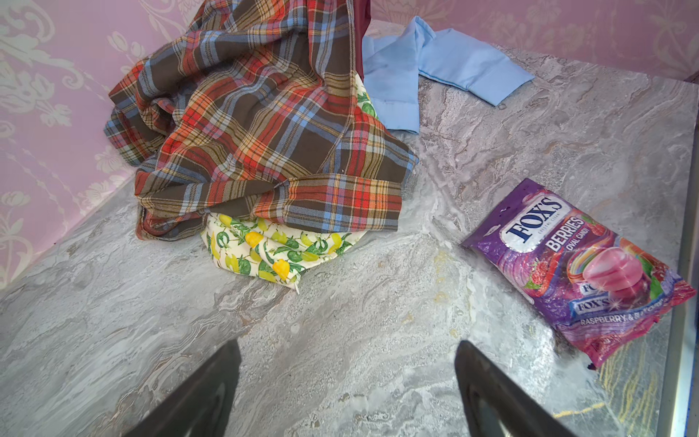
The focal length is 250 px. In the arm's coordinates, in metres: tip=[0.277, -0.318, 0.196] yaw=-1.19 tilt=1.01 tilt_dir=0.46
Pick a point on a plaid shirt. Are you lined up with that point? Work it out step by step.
Plaid shirt: at (244, 131)
Going straight down, the gripper lands at: (369, 364)
Error right in the image ≈ -0.142 m
Error up in the image ≈ 0.243 m
Image right, in the arm's axes = (cos(yaw), sin(yaw)) = (cos(-1.19), sin(-1.19)) = (0.372, -0.928)
Image up, in the arm's axes = (-sin(yaw), cos(yaw)) = (0.928, 0.372)
Move = error right * image right + error up * image up = -0.142 * (0.372, -0.928) + 0.243 * (0.928, 0.372) = (0.173, 0.222) m
Target = tip + move = (0.277, -0.318) + (0.173, 0.222) = (0.450, -0.096) m
Length of the move = sqrt(0.173^2 + 0.222^2) = 0.281 m
Lined up (within 0.02 m)? 0.281 >= 0.02, so no
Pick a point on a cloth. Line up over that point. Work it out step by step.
Cloth: at (258, 248)
Going straight down, the gripper lands at: (369, 364)
Error right in the image ≈ -0.116 m
Error up in the image ≈ 0.108 m
Image right, in the arm's axes = (cos(yaw), sin(yaw)) = (cos(-1.19), sin(-1.19)) = (0.372, -0.928)
Image up, in the arm's axes = (-sin(yaw), cos(yaw)) = (0.928, 0.372)
Move = error right * image right + error up * image up = -0.116 * (0.372, -0.928) + 0.108 * (0.928, 0.372) = (0.057, 0.148) m
Target = tip + move = (0.277, -0.318) + (0.057, 0.148) = (0.334, -0.170) m
Length of the move = sqrt(0.057^2 + 0.148^2) = 0.159 m
Lined up before moving (within 0.02 m)? 0.159 >= 0.02, so no
